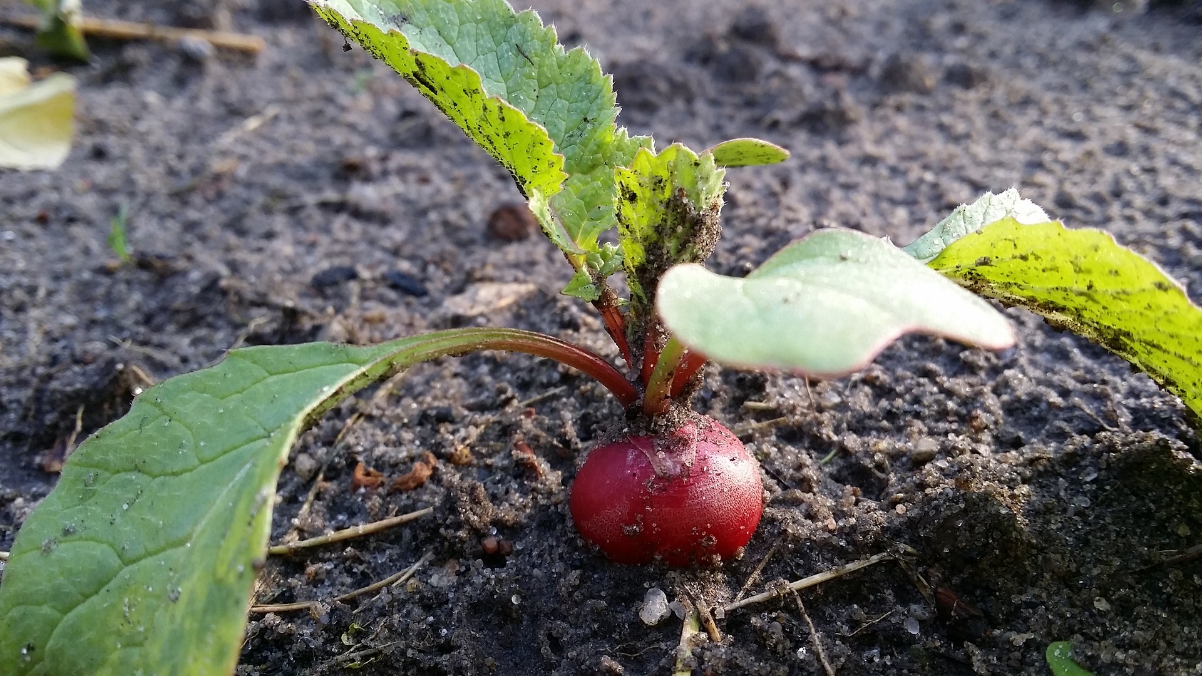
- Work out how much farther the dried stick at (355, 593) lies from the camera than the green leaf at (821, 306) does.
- Roughly 4.2 cm
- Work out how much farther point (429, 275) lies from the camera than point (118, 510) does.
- Roughly 9.3 cm
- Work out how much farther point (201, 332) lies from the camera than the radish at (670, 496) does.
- Roughly 6.7 cm
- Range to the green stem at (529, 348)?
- Roughly 14.5 cm
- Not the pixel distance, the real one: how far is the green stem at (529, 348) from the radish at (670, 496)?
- Roughly 2.7 cm
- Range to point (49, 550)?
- Roughly 12.6 cm
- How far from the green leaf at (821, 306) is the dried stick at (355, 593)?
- Roughly 8.0 cm
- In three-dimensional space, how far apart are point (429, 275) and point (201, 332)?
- Roughly 4.5 cm
